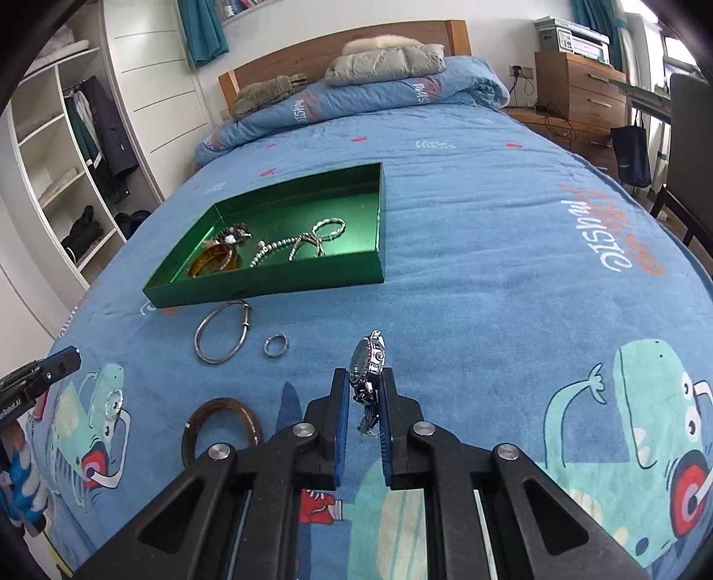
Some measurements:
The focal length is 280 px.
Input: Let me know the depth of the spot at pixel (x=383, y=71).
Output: 33.8 in
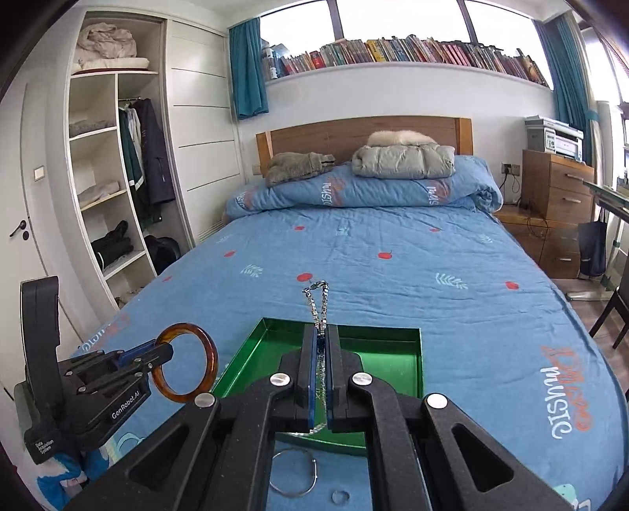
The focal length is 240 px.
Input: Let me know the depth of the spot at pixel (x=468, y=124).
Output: 46.2 in
